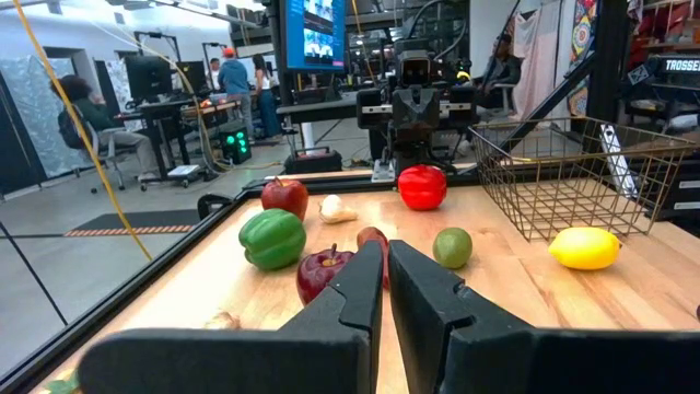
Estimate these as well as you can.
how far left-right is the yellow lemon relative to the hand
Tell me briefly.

25.6 centimetres to the right, roughly.

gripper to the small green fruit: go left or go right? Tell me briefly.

My answer: right.

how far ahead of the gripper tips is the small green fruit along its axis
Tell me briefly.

Something like 29.8 centimetres.

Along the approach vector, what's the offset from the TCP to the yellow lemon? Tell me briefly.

26.6 centimetres forward.

